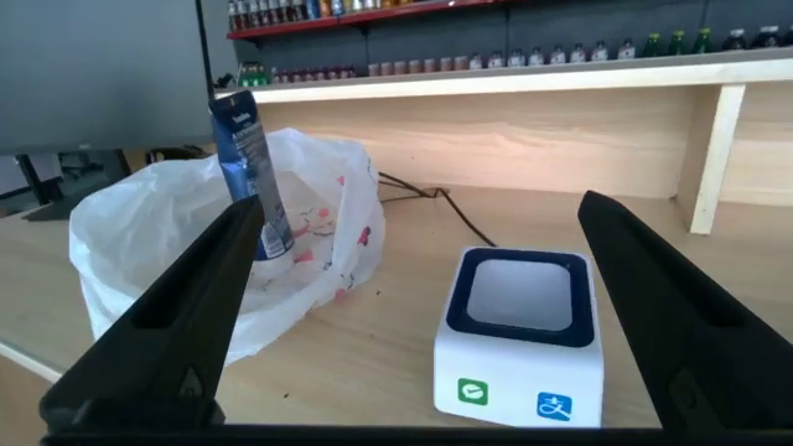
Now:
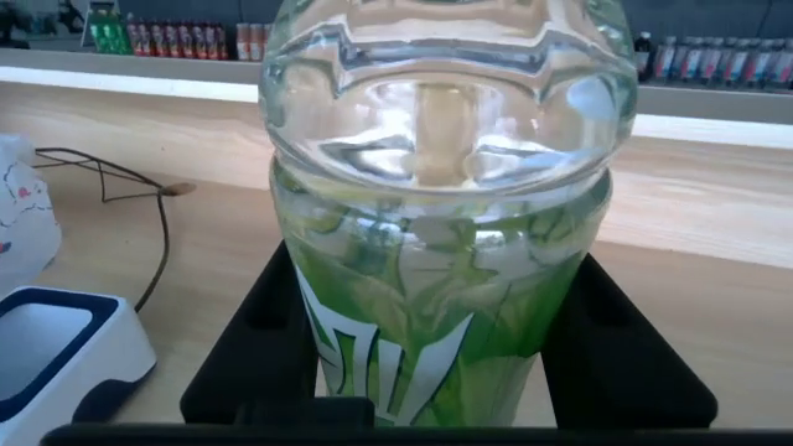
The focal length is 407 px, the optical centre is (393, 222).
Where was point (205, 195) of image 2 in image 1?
[463, 196]
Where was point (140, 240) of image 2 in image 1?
[437, 233]
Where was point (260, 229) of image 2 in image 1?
[539, 221]
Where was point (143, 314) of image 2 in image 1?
hidden
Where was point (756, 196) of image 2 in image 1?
out of view
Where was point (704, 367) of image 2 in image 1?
out of view
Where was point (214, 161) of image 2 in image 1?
[471, 164]
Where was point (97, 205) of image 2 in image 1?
hidden
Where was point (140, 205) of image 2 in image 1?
[412, 205]
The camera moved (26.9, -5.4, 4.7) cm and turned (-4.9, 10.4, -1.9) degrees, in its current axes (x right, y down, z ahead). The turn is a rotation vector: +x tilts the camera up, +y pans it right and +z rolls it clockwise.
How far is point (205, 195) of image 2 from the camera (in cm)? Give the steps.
Same point in image 1: (463, 196)
Lens distortion: small
With the camera's turn undone = (463, 196) rotated by (4.9, -10.4, 1.9) degrees = (390, 162)
Disparity in x = 390 - 205 = 185 px
Pixels from centre = 390 - 393 = -3 px
Depth = (focal length * move right - pixels from centre * move ahead) / disparity = (407 * 26.9 - (-3) * 4.7) / 185 = (10948.3 - (-14.1)) / 185 = 10962.4 / 185 = 59.3 cm
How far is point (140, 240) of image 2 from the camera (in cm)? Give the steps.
Same point in image 1: (437, 233)
Lens distortion: small
With the camera's turn undone = (437, 233) rotated by (4.9, -10.4, 1.9) degrees = (363, 198)
Disparity in x = 363 - 140 = 223 px
Pixels from centre = 363 - 393 = -30 px
Depth = (focal length * move right - pixels from centre * move ahead) / disparity = (407 * 26.9 - (-30) * 4.7) / 223 = (10948.3 - (-141)) / 223 = 11089.3 / 223 = 49.7 cm
